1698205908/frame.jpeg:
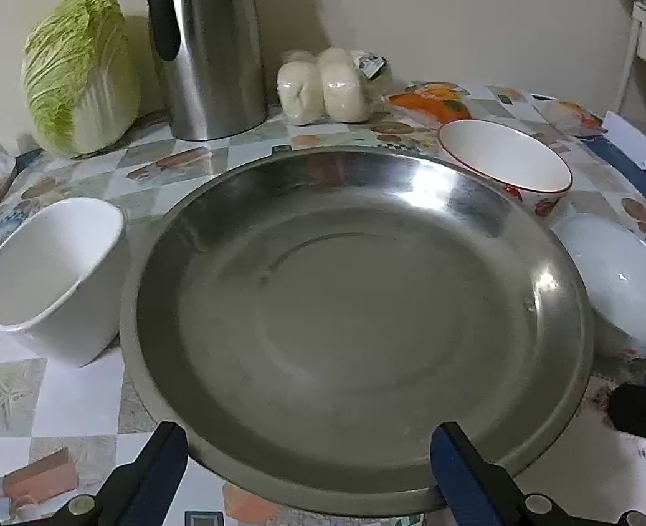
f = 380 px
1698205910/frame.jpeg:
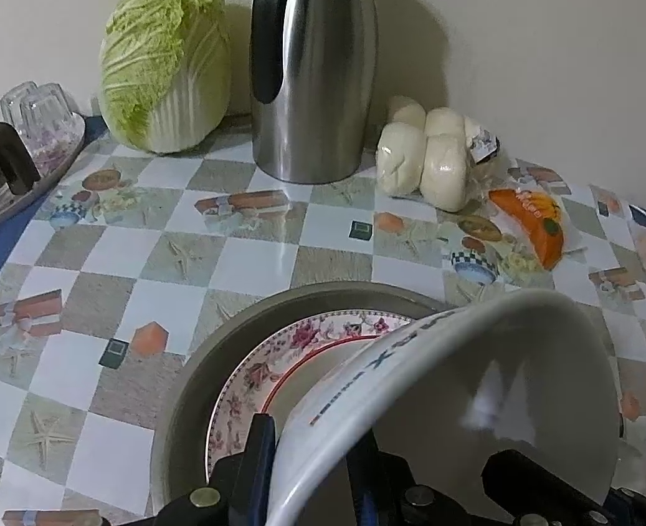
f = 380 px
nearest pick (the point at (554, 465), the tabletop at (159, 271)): the point at (554, 465)
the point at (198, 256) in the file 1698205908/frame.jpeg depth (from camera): 0.211 m
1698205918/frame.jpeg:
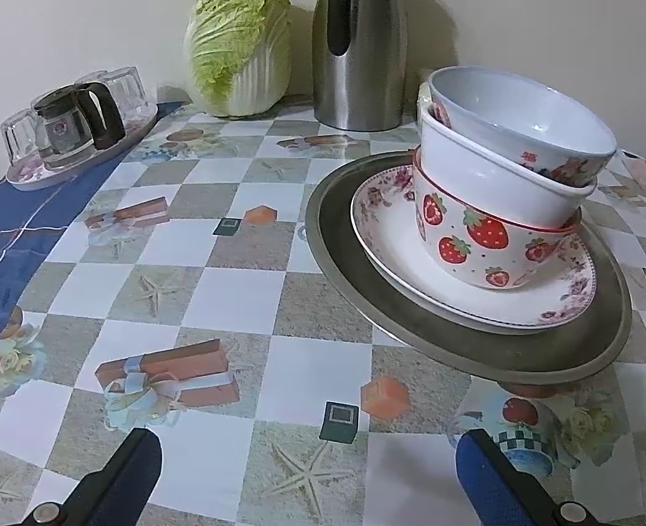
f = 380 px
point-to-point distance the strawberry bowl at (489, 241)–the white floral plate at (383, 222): 0.096 m
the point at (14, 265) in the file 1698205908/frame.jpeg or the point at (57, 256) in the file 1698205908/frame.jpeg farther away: the point at (57, 256) in the file 1698205908/frame.jpeg
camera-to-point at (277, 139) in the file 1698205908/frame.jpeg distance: 0.403 m
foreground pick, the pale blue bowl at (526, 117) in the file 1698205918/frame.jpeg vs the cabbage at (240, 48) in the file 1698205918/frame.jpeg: the pale blue bowl
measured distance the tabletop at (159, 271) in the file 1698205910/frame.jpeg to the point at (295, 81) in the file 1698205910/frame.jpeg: 0.213 m
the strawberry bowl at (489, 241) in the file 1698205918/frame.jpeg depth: 0.194 m
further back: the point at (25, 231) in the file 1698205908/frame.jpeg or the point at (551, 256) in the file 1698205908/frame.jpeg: the point at (25, 231) in the file 1698205908/frame.jpeg
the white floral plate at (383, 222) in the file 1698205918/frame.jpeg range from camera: 0.277 m
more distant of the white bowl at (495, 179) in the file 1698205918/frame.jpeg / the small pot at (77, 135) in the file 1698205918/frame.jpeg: the small pot
